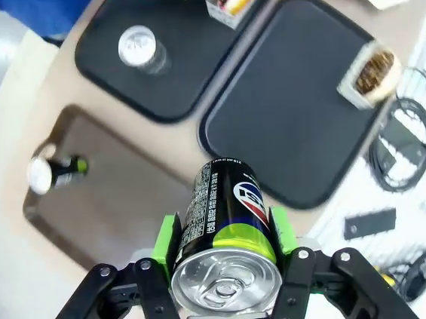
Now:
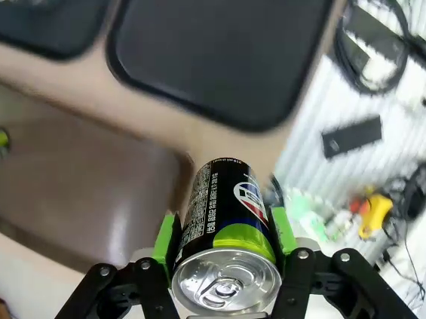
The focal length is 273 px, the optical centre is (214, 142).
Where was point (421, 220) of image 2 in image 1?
[419, 300]
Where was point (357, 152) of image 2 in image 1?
[372, 237]
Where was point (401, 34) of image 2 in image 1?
[425, 141]
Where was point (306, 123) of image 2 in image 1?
[334, 208]
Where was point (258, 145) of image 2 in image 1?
[297, 222]
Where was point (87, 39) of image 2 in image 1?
[184, 112]
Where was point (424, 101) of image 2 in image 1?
out of view
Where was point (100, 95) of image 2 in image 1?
[185, 158]
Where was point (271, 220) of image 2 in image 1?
on the gripper
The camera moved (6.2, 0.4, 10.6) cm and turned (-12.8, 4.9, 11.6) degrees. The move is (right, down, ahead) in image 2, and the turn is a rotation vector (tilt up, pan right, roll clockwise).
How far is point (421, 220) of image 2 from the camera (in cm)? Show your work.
Match in image 1: (419, 300)
Lens distortion: too large to triangulate
Depth ≈ 59.0 cm
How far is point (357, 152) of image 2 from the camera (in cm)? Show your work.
Match in image 1: (372, 237)
Lens distortion: too large to triangulate
Depth ≈ 56.4 cm
